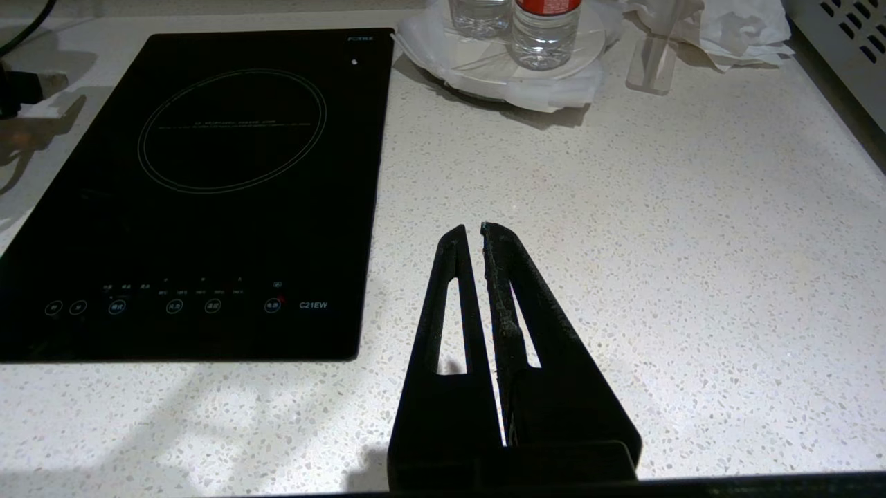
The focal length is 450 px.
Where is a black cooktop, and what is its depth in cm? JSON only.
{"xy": [185, 256], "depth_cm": 35.9}
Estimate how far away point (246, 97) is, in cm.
47.5
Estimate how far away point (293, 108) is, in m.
0.462
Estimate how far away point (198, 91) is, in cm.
48.2
